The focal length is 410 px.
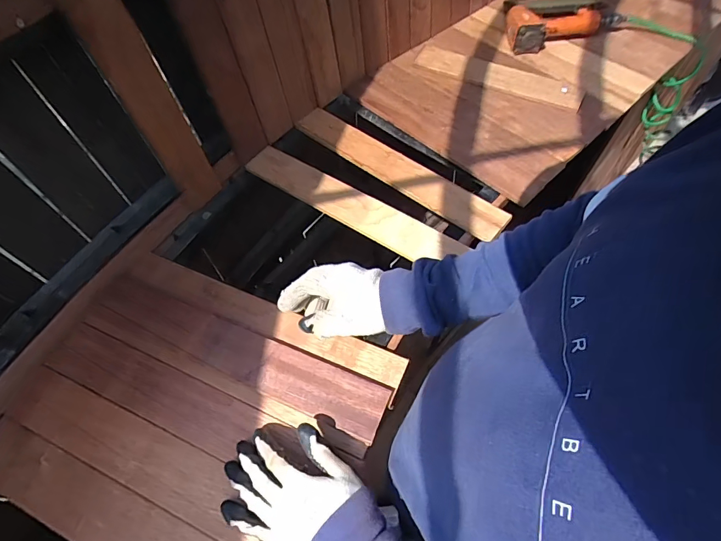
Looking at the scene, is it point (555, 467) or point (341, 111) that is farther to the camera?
point (341, 111)

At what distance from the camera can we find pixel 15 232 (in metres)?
0.521

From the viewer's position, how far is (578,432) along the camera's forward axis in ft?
0.677

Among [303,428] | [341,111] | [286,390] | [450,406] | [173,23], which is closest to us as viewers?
[450,406]

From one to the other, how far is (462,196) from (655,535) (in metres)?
0.561

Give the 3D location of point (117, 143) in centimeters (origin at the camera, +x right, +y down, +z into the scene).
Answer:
(-34.8, -18.2, 59.3)

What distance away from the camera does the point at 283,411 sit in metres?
0.492

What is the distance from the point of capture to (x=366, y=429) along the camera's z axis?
1.542 ft

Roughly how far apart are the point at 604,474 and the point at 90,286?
641mm

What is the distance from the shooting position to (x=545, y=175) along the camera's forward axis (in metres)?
0.707

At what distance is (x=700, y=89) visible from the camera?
204.2 centimetres

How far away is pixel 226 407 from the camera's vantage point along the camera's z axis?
499 millimetres

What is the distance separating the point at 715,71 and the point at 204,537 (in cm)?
267.0

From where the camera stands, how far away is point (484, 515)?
242mm

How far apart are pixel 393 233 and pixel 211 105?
1.183ft

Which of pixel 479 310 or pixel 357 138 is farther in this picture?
pixel 357 138

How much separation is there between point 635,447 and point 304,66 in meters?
0.765

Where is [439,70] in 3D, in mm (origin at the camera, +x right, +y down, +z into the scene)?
(161, -408, 843)

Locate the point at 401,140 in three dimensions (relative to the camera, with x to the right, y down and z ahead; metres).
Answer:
(0.076, -0.242, 0.771)

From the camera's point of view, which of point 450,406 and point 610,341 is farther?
point 450,406

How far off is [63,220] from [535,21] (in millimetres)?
945

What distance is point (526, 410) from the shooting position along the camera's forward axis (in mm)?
251

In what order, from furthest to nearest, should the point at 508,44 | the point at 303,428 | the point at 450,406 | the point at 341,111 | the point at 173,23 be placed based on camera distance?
the point at 508,44 → the point at 341,111 → the point at 173,23 → the point at 303,428 → the point at 450,406
